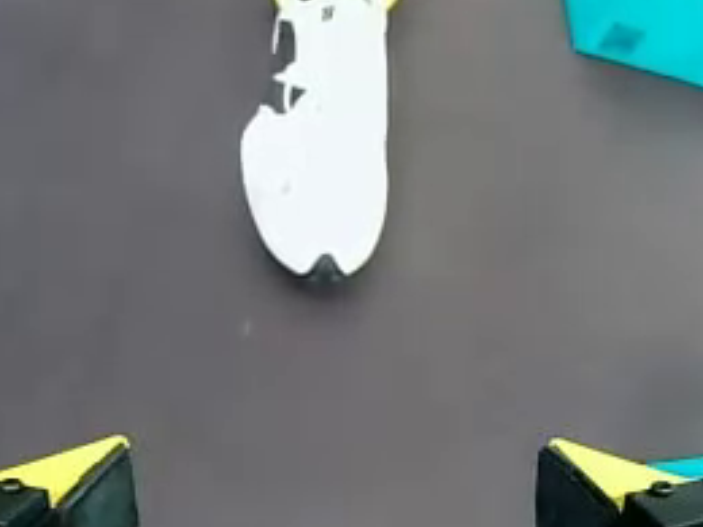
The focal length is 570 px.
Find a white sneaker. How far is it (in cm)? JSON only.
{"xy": [314, 174], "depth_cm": 38.2}
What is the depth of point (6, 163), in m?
0.432
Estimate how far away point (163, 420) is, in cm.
38.4
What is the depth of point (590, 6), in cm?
50.6
